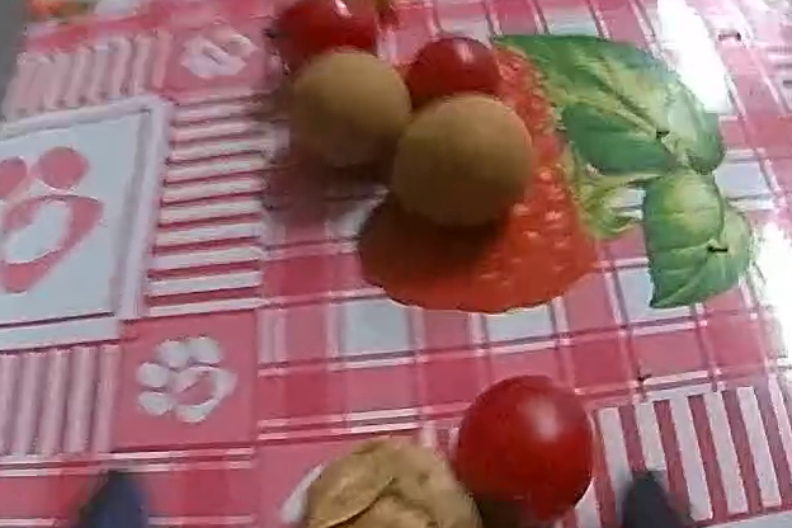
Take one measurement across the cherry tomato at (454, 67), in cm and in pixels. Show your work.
Actual size: about 2.0 cm
Edges: (405, 76), (496, 61)
Apparent size = sqrt((496 - 405)^2 + (76 - 61)^2) = 92 px
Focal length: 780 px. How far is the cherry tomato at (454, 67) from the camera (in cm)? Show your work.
Depth = focal length * actual size / apparent size = 780 * 2.0 / 92 = 17.0 cm
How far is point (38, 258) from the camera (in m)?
0.171
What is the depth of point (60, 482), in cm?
14.0
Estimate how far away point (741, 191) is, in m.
0.158
